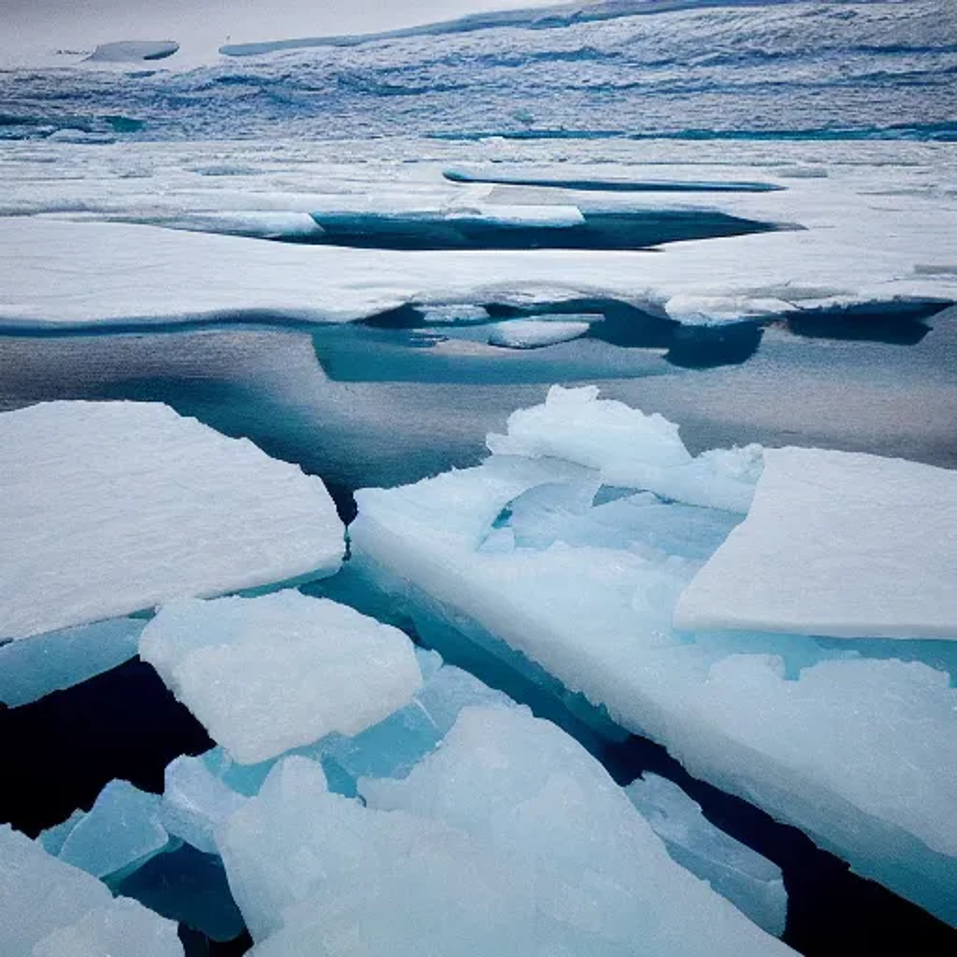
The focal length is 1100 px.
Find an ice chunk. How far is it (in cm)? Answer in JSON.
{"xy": [279, 670], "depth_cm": 465.2}
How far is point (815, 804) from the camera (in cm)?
439.5
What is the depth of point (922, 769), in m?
4.279
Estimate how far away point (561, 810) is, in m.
4.032
